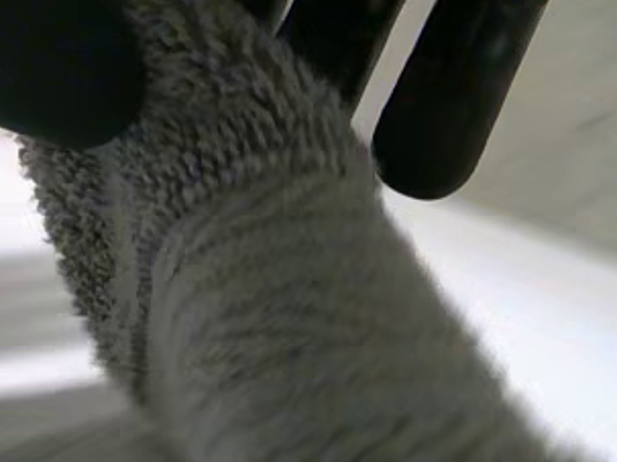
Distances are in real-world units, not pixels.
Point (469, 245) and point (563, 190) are 5.3 inches apart.
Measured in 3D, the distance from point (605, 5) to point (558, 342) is 12.8 inches.
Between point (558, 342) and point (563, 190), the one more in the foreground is point (558, 342).
